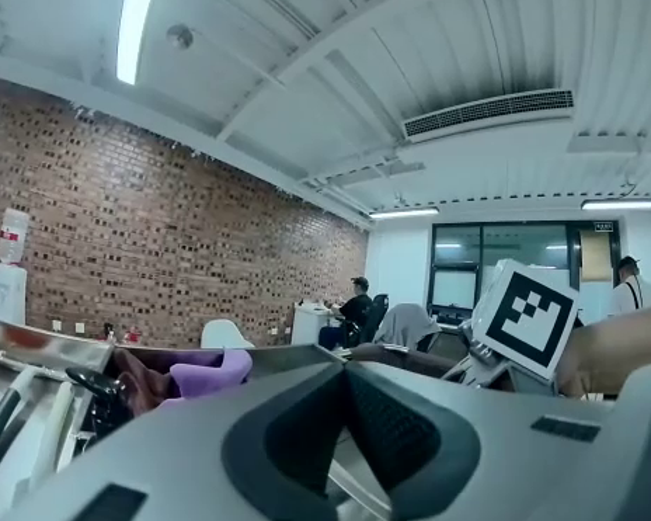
depth from camera for the surface at <423, 208>
Measure in feet. Leave out the unit.
Answer:
12.9
Which has the larger depth value, the surface at <312, 325> or the surface at <351, 77>?
Answer:
surface at <312, 325>
Let me know how far beyond the surface at <497, 163> the surface at <542, 259> sits along the viewing direction. Measure in feet. Leave out the unit.
Answer:
1.9
Given the surface at <424, 179> and the surface at <448, 201>, return the one closer to the camera.
Answer:
surface at <424, 179>
how far the surface at <424, 179> from the surface at <497, 163>
Measure in feet. Leave out the unit.
Answer:
4.0
